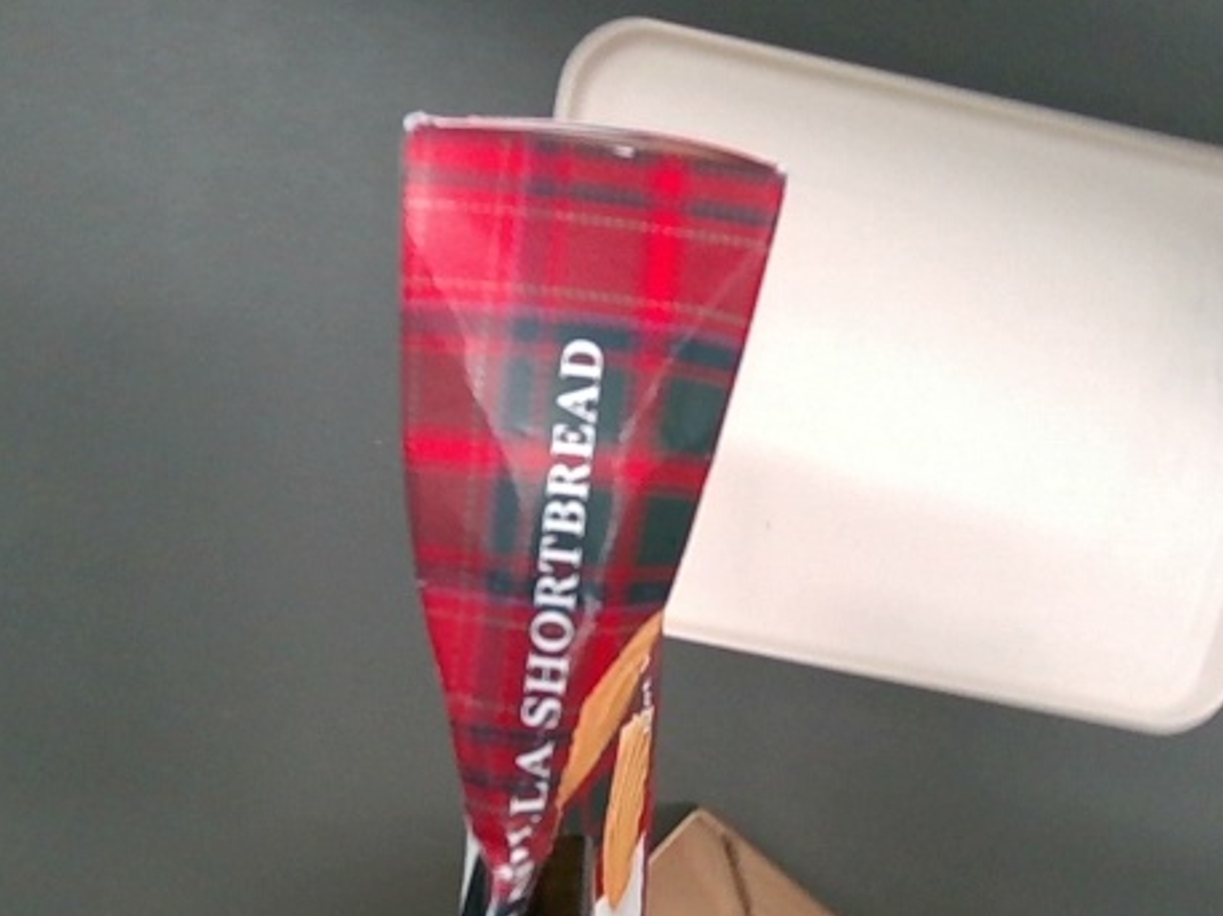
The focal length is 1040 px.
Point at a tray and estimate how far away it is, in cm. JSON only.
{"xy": [1024, 377], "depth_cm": 48.3}
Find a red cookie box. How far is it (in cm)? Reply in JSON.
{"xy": [564, 471], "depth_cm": 10.6}
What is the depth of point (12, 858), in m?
0.528
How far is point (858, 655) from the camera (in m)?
0.510
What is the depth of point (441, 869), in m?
0.532
